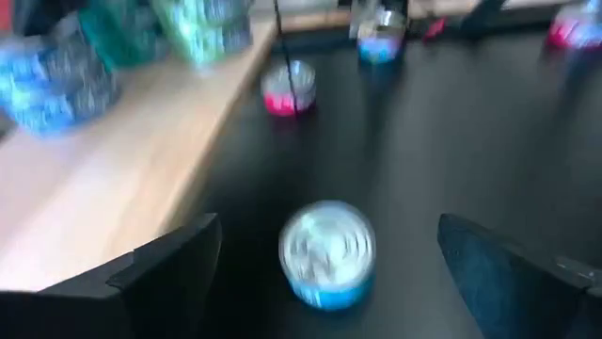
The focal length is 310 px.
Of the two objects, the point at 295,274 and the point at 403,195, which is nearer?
the point at 295,274

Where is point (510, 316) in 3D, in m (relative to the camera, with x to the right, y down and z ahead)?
(0.051, 0.036, 0.074)

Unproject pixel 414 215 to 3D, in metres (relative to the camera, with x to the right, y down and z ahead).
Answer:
(0.114, 0.044, 0.314)

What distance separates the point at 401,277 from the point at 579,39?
0.50 metres

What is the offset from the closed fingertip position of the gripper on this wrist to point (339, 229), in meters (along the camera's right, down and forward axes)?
(0.023, 0.034, 0.173)

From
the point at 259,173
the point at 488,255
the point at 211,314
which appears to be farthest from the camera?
the point at 259,173

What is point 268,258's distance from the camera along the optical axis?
30.7cm

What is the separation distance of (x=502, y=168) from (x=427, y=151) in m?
0.08

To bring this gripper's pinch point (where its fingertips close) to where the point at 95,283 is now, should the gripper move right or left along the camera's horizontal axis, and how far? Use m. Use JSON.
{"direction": "left", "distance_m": 0.051}

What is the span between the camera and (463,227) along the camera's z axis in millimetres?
92

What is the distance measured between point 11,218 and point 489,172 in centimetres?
41.7

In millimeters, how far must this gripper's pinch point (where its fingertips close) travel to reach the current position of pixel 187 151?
133

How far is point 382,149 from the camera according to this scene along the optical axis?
39.0cm

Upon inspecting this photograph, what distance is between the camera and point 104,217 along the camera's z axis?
17.0 cm

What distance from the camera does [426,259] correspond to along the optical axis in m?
0.28

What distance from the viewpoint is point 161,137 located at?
0.715 feet

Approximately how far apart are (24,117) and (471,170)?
42.2 cm

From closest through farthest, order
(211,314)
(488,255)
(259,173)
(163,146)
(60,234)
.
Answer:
(488,255)
(60,234)
(163,146)
(211,314)
(259,173)

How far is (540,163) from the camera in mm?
337

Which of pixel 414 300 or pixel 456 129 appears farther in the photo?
pixel 456 129

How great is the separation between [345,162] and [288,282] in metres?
0.17

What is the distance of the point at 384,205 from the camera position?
32.8cm

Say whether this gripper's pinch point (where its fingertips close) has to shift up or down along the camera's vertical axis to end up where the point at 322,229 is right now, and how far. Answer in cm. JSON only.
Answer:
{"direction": "down", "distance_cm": 3.4}

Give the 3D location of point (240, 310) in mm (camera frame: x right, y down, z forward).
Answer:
(-57, 125, 275)

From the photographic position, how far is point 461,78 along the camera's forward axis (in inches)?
18.49

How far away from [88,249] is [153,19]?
0.25 m
